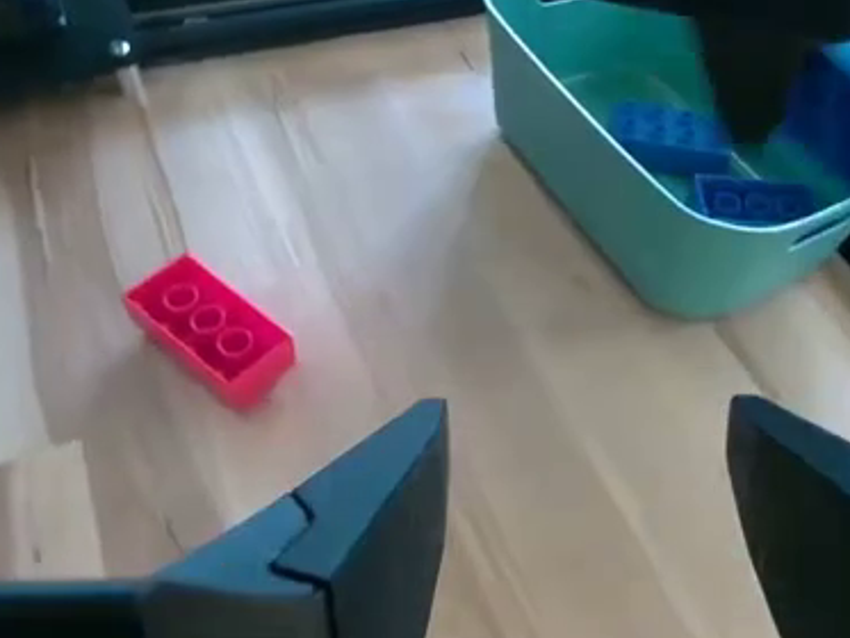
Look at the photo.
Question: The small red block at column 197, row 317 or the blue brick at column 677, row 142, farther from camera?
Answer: The blue brick.

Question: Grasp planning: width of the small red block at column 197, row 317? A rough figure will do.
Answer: 3 cm.

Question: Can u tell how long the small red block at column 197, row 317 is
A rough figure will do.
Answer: 7 cm.

